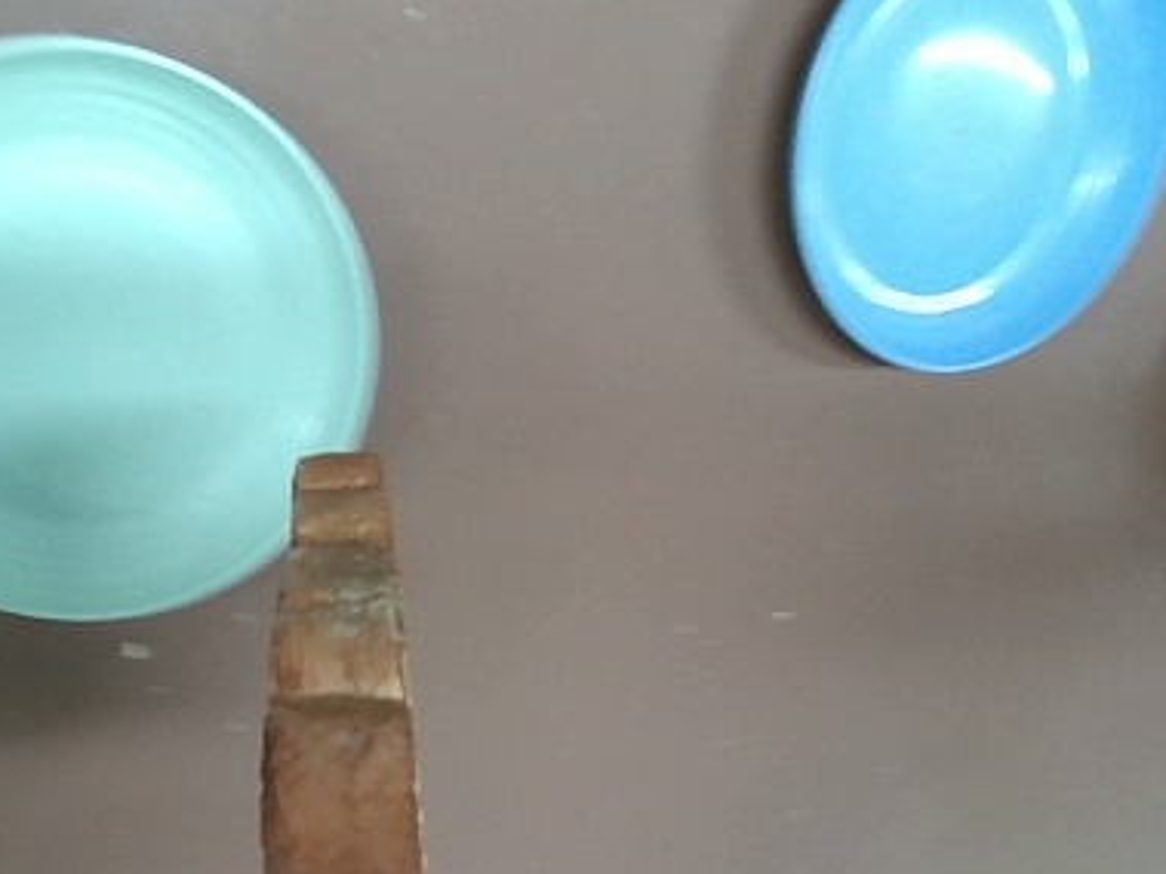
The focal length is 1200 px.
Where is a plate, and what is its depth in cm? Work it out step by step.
Location: (69, 318)
Opposite edges: (67, 38), (67, 617)
Apparent span = 617 - 38 = 579 px
Actual span ≈ 19.9 cm
Distance from the camera = focal length × actual span / apparent span = 1200 × 19.9 / 579 = 41.2 cm
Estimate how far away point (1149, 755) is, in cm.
74.9
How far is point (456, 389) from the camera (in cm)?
48.7
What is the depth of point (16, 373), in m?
0.420
